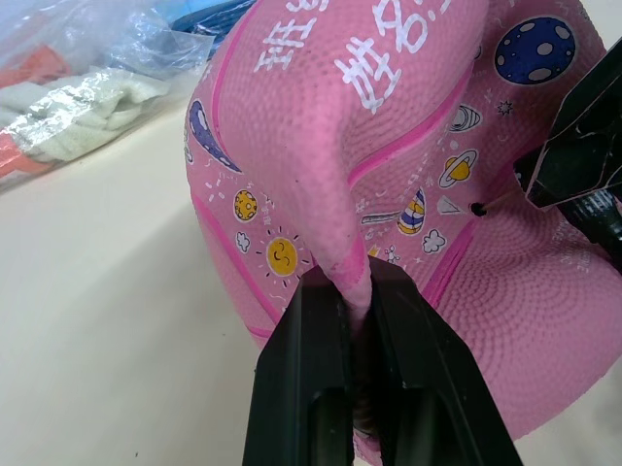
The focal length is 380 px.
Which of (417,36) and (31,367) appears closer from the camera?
(417,36)

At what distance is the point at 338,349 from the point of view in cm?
6.1

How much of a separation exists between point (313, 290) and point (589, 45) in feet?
0.427

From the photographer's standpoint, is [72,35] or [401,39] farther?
[72,35]

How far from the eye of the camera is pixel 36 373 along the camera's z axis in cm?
24.9

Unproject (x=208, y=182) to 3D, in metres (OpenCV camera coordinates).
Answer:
(-0.034, -0.017, 0.128)

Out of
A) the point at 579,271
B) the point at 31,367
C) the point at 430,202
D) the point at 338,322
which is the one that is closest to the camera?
the point at 338,322

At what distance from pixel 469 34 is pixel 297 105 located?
56mm

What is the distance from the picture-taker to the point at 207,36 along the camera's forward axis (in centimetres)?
45.6

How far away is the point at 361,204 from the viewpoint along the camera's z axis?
3.88 inches

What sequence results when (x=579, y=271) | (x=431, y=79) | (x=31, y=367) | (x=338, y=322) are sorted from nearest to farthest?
(x=338, y=322)
(x=431, y=79)
(x=579, y=271)
(x=31, y=367)

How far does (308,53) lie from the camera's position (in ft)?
0.240

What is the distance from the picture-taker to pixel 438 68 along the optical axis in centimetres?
8.5

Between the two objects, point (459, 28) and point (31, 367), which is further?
point (31, 367)

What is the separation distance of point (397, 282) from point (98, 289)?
269 mm

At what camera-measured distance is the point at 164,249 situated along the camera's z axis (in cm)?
28.5

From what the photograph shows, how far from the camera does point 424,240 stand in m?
0.146

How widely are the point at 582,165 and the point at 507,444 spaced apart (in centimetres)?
8.8

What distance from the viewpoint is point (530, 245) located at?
0.412 feet

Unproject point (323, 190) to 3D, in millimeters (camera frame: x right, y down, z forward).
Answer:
(3, -7, 66)

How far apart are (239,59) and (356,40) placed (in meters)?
0.028

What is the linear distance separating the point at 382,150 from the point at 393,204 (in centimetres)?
2.4

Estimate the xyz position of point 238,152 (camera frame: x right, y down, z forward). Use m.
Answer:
(-0.015, -0.017, 0.083)
